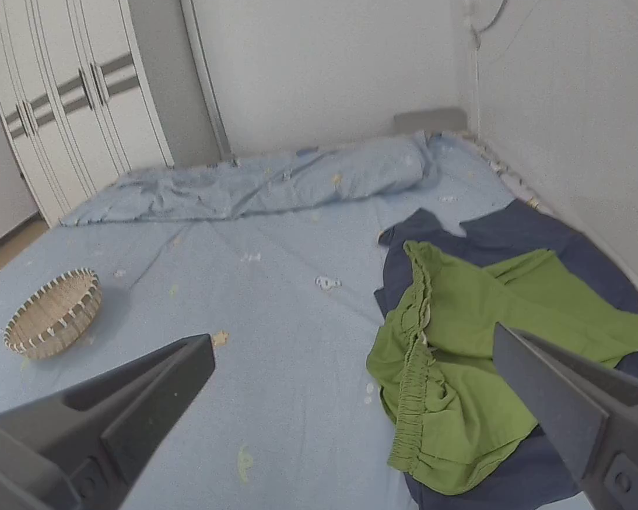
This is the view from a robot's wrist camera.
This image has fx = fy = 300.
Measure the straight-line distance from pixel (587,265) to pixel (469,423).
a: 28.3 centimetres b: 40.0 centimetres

b

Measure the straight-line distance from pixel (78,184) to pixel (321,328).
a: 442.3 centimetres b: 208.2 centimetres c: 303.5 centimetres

b

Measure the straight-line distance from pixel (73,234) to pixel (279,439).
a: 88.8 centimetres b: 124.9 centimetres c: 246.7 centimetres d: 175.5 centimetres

b

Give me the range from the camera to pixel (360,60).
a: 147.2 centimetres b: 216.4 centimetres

a

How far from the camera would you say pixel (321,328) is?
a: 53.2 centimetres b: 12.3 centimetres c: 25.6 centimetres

a

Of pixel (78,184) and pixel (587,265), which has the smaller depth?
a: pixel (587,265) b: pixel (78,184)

a

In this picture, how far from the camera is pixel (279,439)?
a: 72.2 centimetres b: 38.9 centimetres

b

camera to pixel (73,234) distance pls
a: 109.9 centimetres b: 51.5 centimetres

a

